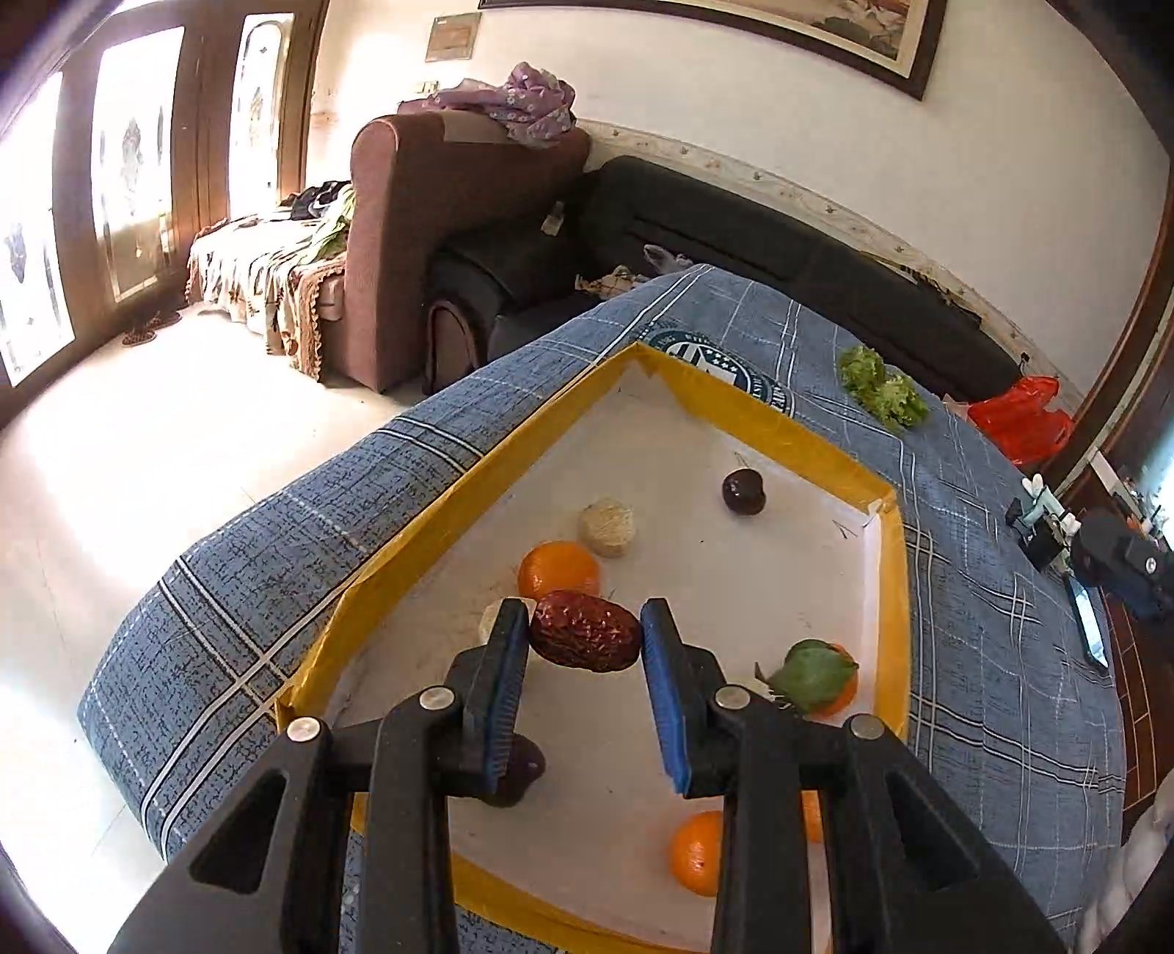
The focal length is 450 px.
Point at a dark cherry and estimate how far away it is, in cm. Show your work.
Location: (743, 490)
Edge pixels: (738, 469), (748, 516)
Span in pixels = sqrt((748 - 738)^2 + (516 - 469)^2) = 48 px
True span: about 2.9 cm
Distance = focal length * true span / span in pixels = 450 * 2.9 / 48 = 27.2 cm
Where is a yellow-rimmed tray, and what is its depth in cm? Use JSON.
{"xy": [778, 430], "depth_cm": 29.8}
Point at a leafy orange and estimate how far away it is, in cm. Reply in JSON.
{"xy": [819, 677], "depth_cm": 16.7}
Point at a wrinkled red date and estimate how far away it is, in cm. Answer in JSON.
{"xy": [585, 641], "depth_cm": 10.6}
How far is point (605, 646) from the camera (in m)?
0.105
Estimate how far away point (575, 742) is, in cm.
15.6
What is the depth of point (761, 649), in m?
0.205
